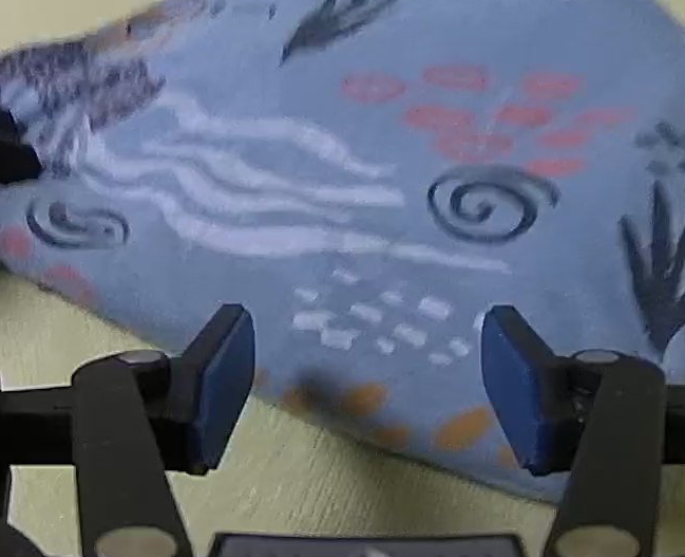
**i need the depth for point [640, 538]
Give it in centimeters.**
6.3 cm.

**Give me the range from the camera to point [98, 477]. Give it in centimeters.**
The camera is 7.4 cm from point [98, 477].

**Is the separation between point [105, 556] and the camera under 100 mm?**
yes

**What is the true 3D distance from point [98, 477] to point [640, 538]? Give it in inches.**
Somewhere around 2.0 in.

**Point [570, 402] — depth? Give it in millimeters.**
It's roughly 104 mm from the lens.

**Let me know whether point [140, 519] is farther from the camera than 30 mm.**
yes

